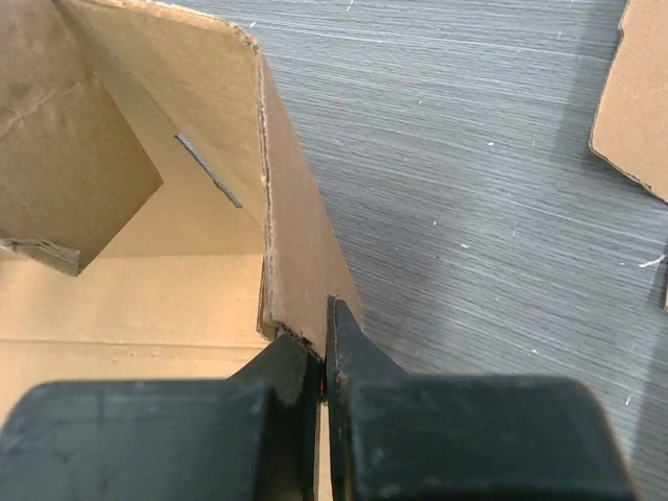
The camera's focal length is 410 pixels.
The distance from the camera to the spot at (x=134, y=290) is 280 mm.
Between the spot at (x=593, y=217) and the spot at (x=359, y=115), the one that comes first in depth is the spot at (x=593, y=217).
From where the picture was taken, the spot at (x=531, y=219) is about 221 mm away.
Measured from the camera, the spot at (x=146, y=265) is 284 mm away.
Looking at the spot at (x=36, y=148) and the spot at (x=620, y=261), what sits nearer the lens is the spot at (x=36, y=148).
The 3D distance between the spot at (x=146, y=265) and the spot at (x=36, y=148) comes to 159 mm.
